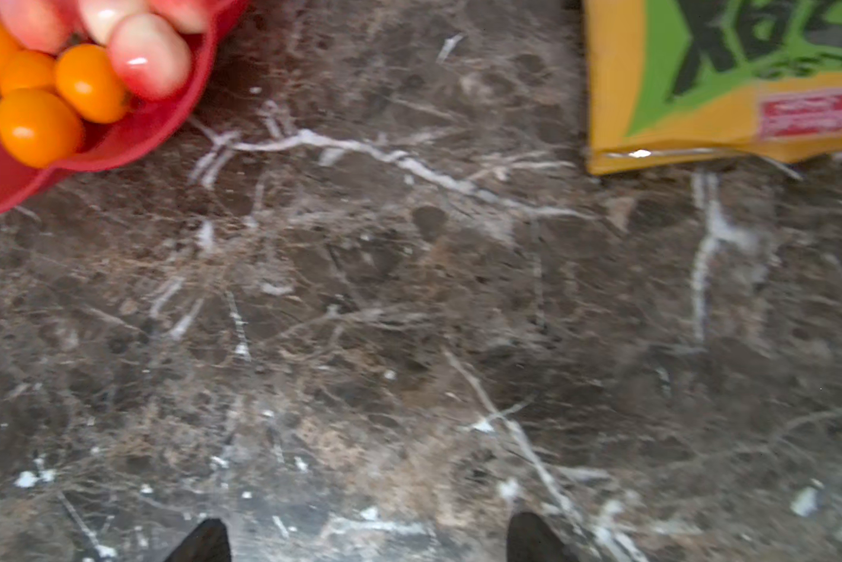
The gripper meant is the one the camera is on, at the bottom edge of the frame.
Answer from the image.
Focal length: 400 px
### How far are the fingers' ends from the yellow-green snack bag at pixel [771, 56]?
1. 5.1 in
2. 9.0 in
2

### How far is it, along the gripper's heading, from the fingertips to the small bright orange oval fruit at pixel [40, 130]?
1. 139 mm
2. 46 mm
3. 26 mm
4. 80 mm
1

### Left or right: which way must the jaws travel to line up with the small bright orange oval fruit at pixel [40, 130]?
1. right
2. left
2

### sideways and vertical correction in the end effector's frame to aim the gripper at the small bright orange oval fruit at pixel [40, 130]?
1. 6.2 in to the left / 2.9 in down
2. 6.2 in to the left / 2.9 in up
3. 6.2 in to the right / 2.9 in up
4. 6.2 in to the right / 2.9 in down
2

